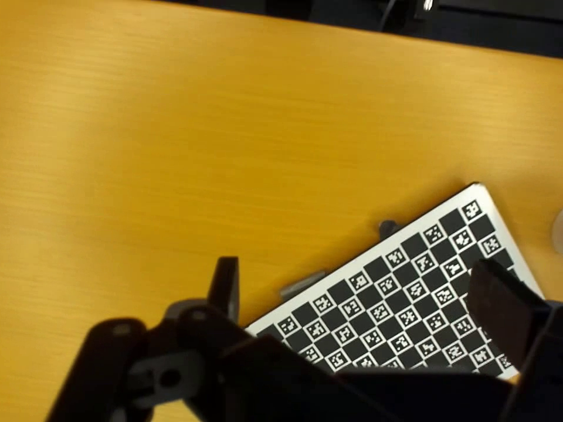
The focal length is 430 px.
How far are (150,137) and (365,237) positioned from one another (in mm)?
224

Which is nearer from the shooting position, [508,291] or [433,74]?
[508,291]

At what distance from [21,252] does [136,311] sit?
0.124 metres

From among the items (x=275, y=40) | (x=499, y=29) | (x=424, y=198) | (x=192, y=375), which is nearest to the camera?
(x=192, y=375)

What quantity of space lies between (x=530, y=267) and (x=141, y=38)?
16.66 inches

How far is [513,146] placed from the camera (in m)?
0.400

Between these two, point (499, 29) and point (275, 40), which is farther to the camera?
point (499, 29)

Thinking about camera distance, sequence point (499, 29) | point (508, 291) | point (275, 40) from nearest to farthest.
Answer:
point (508, 291) → point (275, 40) → point (499, 29)

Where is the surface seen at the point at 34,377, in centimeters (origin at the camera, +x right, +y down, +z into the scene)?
(-25.6, 17.3, 44.1)

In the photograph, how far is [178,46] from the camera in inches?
15.03

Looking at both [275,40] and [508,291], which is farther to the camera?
[275,40]

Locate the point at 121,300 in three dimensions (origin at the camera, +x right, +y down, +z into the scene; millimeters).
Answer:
(-160, 89, 426)

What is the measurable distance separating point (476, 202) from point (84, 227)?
36.6 cm

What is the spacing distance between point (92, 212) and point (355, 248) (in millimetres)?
256

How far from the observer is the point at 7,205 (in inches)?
16.04

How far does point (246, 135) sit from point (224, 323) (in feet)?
0.993

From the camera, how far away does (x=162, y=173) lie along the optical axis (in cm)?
40.3

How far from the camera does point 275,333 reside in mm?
413

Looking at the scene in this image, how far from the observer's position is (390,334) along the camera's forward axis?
16.48 inches

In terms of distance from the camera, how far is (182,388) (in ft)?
0.375

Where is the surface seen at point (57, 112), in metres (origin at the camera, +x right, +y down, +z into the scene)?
(-0.206, -0.090, 0.392)

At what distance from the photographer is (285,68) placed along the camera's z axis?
0.386 m

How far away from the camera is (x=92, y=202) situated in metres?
0.407
